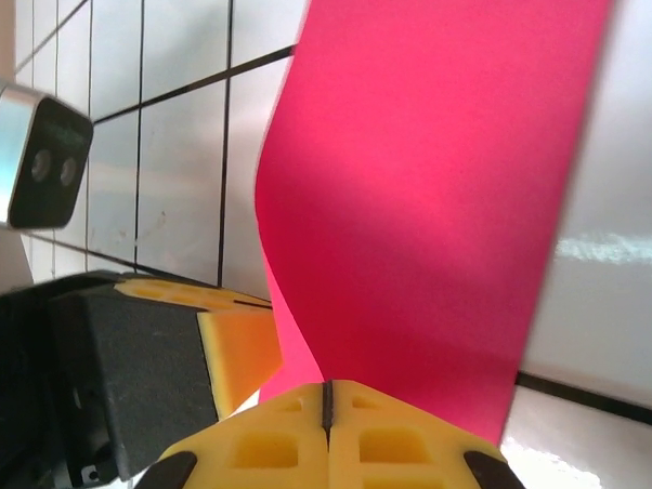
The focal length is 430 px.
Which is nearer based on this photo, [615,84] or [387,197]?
[615,84]

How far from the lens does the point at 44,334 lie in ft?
0.421

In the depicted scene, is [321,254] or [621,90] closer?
[621,90]

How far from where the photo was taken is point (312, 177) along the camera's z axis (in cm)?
14.9

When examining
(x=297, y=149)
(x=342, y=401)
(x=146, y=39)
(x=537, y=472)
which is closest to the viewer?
(x=342, y=401)

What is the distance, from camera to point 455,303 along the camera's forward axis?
0.116m

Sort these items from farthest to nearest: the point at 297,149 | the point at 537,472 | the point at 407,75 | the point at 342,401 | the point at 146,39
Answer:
1. the point at 146,39
2. the point at 297,149
3. the point at 407,75
4. the point at 537,472
5. the point at 342,401

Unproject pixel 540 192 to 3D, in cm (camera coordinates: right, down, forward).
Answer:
(5.1, -1.2, 10.2)

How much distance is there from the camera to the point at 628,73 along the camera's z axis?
9.0cm

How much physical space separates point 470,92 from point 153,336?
0.373 ft

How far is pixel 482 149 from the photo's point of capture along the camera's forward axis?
0.111 meters

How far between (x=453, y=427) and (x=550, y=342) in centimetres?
4.5

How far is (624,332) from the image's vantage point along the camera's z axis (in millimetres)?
90

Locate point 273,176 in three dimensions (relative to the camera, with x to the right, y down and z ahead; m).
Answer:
(-0.020, -0.025, 0.161)

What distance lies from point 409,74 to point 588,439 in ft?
0.341

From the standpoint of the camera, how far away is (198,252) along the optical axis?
21.3 cm

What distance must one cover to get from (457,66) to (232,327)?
0.100m

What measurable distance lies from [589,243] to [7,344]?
148 mm

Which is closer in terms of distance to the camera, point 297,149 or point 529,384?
point 529,384

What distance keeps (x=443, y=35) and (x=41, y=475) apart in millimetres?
172

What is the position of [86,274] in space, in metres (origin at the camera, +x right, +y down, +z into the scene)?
(-0.090, 0.011, 0.157)

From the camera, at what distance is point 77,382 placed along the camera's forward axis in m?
0.128

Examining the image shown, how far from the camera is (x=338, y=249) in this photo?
13.9 cm
